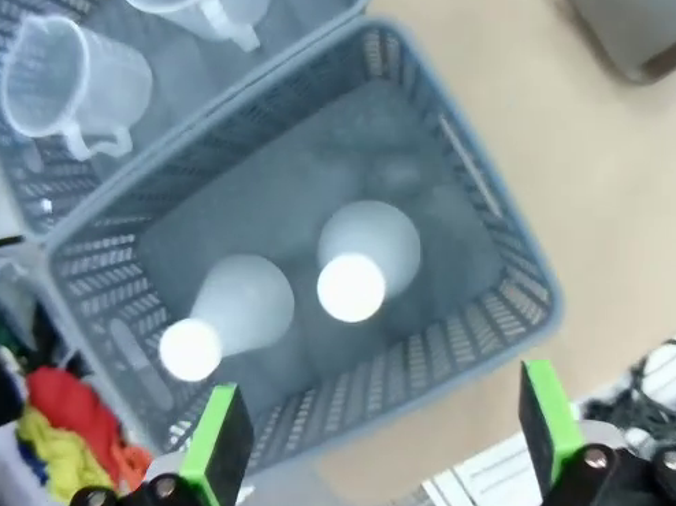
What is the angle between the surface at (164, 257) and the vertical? Approx. 88°.
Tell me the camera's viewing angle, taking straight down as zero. Approx. 12°.
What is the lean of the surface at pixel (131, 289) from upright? Approx. 4°.
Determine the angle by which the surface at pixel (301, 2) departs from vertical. Approx. 89°.
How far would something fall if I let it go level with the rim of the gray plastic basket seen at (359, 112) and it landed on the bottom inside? Approx. 4.7 in.
